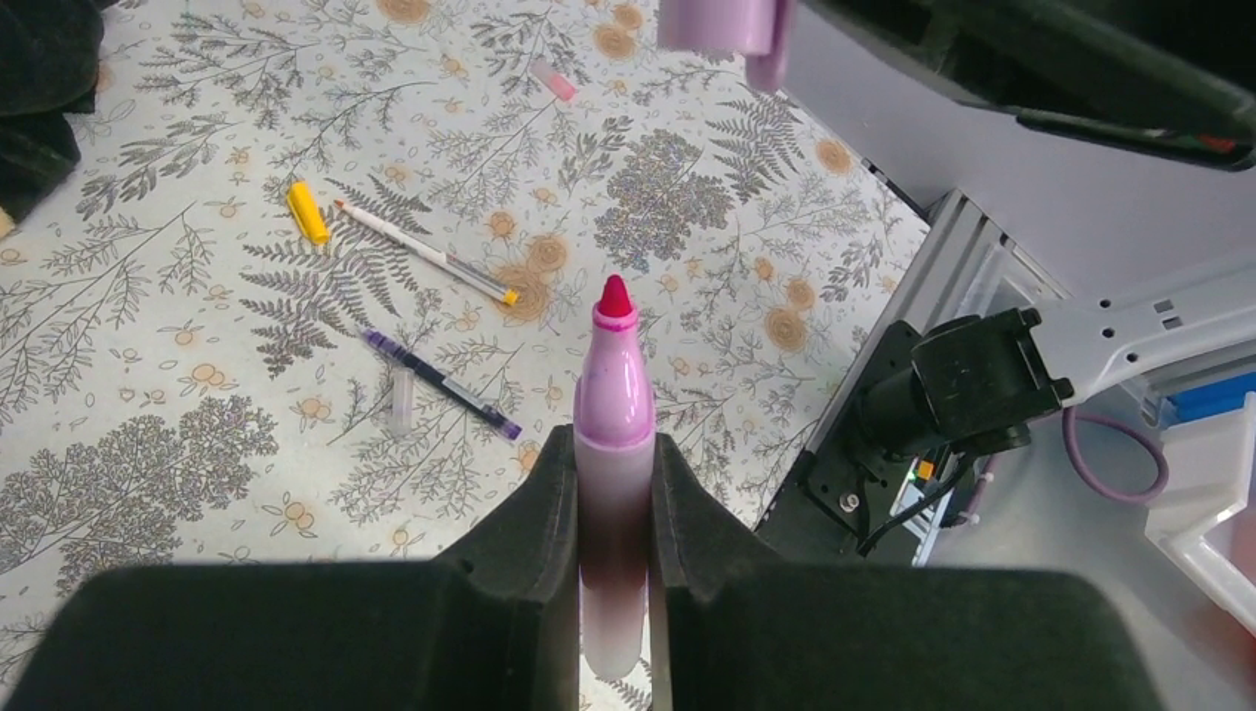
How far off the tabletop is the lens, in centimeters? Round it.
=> about 40 centimetres
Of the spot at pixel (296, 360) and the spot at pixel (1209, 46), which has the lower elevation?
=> the spot at pixel (296, 360)
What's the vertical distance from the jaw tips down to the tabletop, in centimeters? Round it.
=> about 26 centimetres
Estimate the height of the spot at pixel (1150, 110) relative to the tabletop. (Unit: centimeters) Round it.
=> about 36 centimetres
